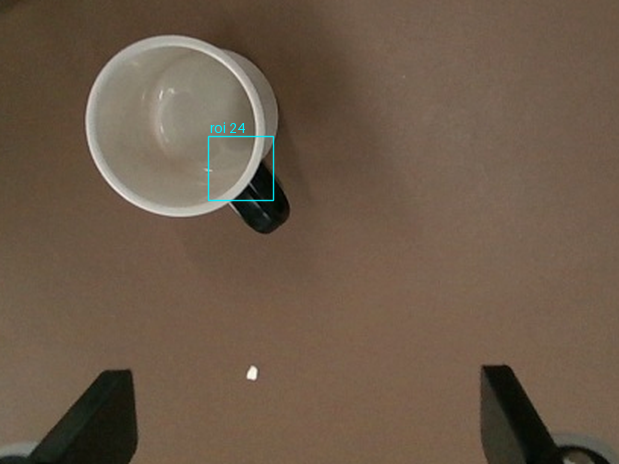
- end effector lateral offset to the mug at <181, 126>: 0.097 metres to the left
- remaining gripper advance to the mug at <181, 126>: 0.231 metres
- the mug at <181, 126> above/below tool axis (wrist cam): 0.057 metres up
